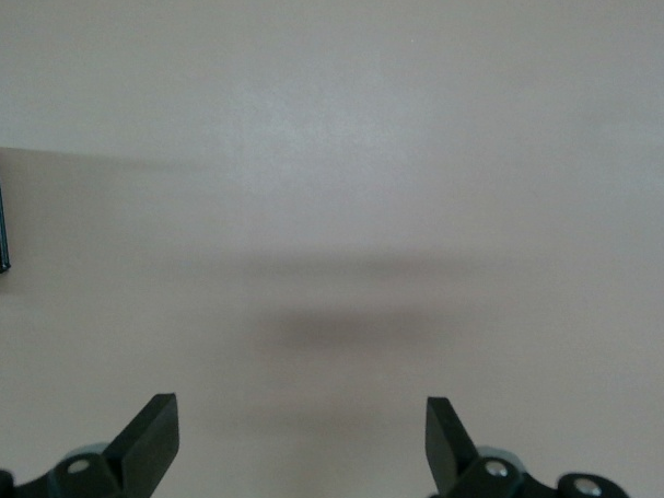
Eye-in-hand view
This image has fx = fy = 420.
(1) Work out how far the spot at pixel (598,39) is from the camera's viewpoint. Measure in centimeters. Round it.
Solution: approx. 51 centimeters
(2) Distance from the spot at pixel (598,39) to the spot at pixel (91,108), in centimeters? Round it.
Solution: approx. 62 centimeters
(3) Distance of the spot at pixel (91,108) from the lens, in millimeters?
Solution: approx. 516 millimeters
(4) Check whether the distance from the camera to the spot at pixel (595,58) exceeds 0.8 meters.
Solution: no
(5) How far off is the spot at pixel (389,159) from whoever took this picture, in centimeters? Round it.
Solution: approx. 52 centimeters
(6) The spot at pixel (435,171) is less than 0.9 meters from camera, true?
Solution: yes
